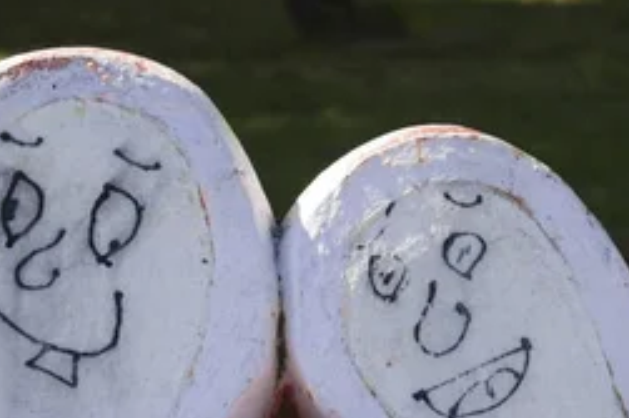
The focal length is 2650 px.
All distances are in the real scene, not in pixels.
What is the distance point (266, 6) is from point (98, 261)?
17.5 m

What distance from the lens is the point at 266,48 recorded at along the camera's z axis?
704 inches

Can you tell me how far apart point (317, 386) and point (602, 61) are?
13908 millimetres

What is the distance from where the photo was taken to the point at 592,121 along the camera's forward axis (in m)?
14.7

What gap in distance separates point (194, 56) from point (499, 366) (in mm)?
13975

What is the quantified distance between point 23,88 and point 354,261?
0.48m

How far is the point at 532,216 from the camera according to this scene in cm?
348

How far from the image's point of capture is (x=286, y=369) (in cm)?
350

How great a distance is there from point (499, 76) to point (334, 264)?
13.2 meters

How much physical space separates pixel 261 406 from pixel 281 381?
43mm

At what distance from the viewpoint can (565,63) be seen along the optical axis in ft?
56.3

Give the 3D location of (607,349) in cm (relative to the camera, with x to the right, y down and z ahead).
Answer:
(39, 19, 351)

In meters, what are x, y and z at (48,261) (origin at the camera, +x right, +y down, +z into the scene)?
(-0.34, 0.07, 3.43)

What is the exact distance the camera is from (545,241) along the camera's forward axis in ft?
11.4

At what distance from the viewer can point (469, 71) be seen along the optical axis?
16.8 metres

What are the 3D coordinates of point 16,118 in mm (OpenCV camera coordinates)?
(-385, -117, 3423)

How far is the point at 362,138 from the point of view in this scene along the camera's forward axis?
13935 millimetres

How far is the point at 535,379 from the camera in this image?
3.49 meters
